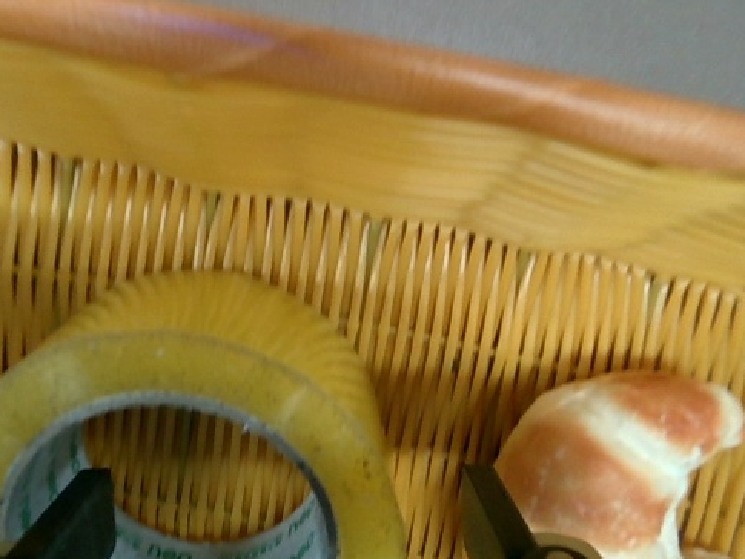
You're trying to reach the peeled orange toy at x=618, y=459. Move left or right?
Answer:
right
